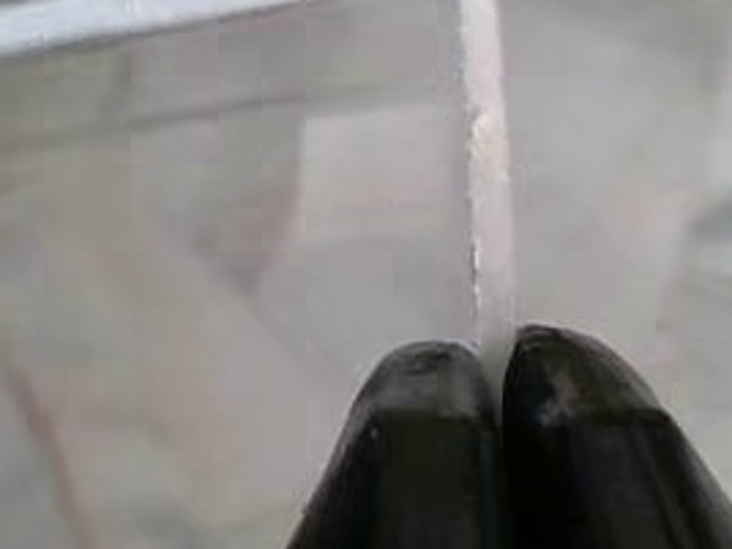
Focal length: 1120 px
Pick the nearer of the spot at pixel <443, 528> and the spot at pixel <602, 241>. spot at pixel <443, 528>
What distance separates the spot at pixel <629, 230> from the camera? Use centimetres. 85.0
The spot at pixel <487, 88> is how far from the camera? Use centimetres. 11.5
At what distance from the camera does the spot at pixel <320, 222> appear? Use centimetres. 14.1
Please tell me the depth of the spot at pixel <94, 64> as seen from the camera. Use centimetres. 14.1
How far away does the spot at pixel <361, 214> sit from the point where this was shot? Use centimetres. 13.9
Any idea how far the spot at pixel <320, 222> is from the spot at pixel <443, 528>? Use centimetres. 8.1
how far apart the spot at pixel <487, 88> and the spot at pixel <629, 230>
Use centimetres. 76.0
